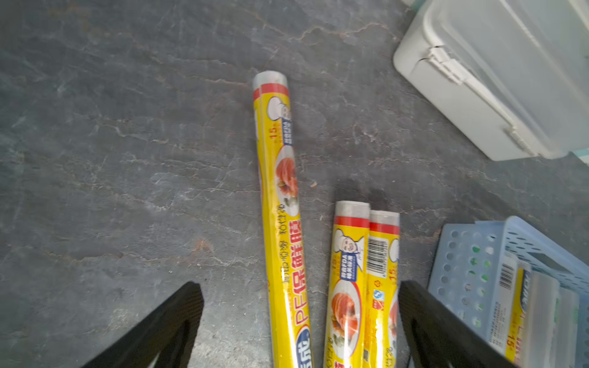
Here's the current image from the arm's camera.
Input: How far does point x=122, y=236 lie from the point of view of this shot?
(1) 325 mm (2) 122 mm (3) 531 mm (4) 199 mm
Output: (4)
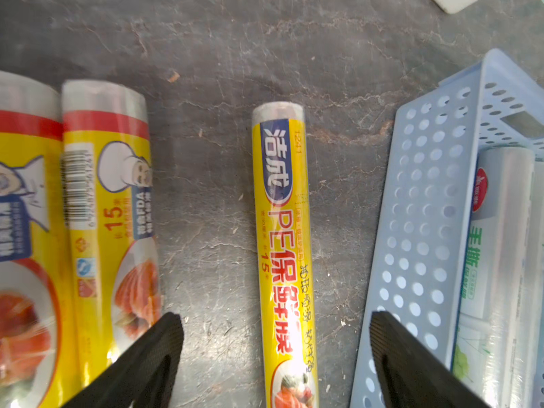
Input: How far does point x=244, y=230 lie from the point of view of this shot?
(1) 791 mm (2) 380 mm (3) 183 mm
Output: (3)
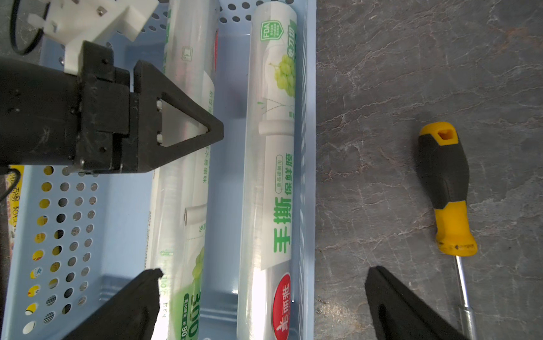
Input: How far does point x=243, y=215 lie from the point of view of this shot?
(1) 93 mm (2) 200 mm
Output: (2)
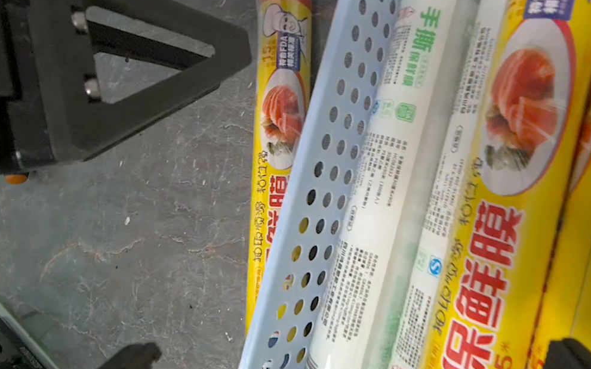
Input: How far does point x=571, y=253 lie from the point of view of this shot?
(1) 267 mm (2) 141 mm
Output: (2)
